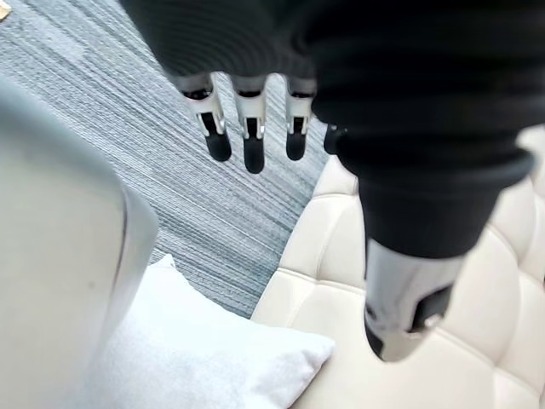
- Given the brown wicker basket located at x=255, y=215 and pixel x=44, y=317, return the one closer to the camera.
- I don't see any brown wicker basket in this image.
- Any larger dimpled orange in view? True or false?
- False
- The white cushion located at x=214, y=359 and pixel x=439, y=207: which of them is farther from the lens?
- It would be the white cushion located at x=214, y=359.
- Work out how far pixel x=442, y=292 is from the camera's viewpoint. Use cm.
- About 7.4 centimeters.
